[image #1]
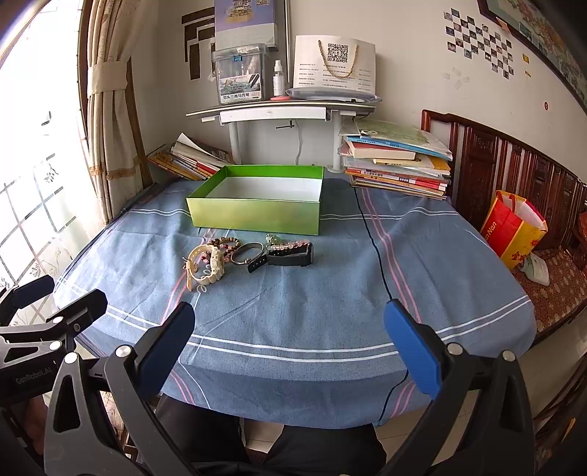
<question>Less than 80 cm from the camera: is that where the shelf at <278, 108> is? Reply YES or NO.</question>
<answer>YES.</answer>
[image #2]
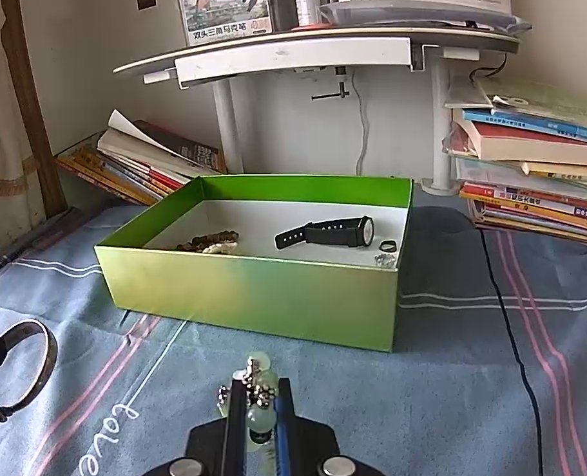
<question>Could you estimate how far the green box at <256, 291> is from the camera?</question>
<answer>Roughly 30.2 cm.</answer>
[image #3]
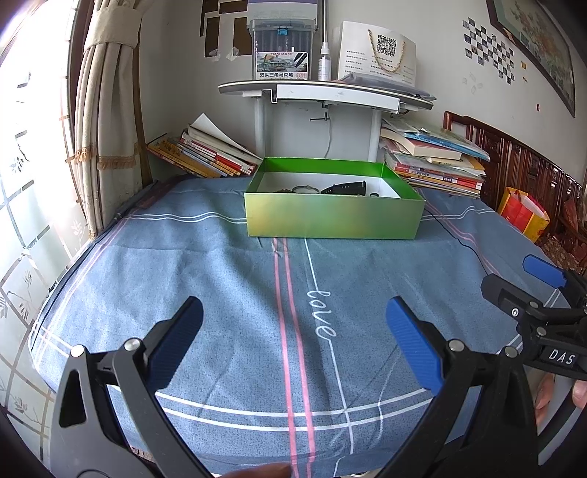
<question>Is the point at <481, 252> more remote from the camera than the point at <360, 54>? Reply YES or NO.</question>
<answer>NO.</answer>
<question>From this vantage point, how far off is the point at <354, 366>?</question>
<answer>It's 17.4 cm away.</answer>
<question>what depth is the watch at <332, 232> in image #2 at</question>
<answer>The depth is 44.1 cm.</answer>
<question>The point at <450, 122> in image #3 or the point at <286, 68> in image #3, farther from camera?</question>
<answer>The point at <450, 122> in image #3 is further.</answer>
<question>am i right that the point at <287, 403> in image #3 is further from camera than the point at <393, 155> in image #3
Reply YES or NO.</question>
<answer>NO.</answer>
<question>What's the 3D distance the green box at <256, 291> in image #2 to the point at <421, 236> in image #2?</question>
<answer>23.7 cm or so.</answer>
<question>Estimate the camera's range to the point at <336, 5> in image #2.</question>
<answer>That's 38.5 cm.</answer>
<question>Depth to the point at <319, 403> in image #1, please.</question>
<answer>Somewhere near 24.3 cm.</answer>
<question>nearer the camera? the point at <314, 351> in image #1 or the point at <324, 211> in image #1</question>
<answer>That would be the point at <314, 351> in image #1.</answer>
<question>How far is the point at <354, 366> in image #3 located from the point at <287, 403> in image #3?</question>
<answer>roughly 7.0 cm</answer>
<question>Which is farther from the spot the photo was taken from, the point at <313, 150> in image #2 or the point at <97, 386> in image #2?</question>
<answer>Farther: the point at <313, 150> in image #2</answer>
